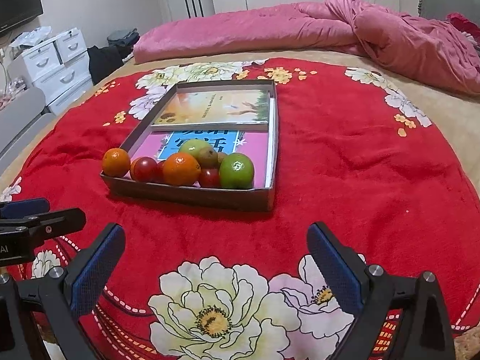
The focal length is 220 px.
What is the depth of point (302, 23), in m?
0.662
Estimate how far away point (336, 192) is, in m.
0.227
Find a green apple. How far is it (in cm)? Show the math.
Position in the image: (236, 169)
Edge pixels: (219, 171), (254, 171)
Size in the image = 254 - 219 = 35 px
Real size: about 3.8 cm
Distance = focal length * real size / size in the image = 220 * 3.8 / 35 = 23.9 cm
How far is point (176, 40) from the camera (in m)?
0.795
